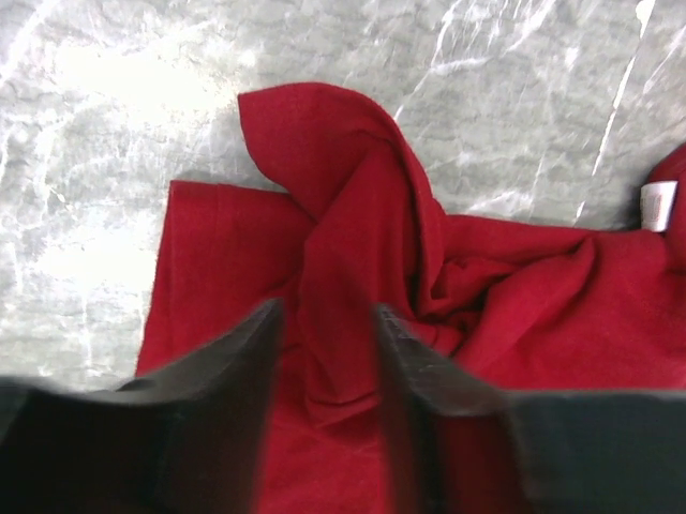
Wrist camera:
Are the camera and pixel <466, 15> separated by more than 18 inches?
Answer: no
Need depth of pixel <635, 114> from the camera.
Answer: I'd say 9.0 inches.
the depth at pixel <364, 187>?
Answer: I'd estimate 6.3 inches.
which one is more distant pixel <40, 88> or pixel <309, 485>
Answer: The more distant is pixel <309, 485>.
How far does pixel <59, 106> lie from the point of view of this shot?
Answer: Looks like 6.3 inches.
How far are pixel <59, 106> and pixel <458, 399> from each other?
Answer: Estimated: 7.0 inches.
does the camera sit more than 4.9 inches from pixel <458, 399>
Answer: no
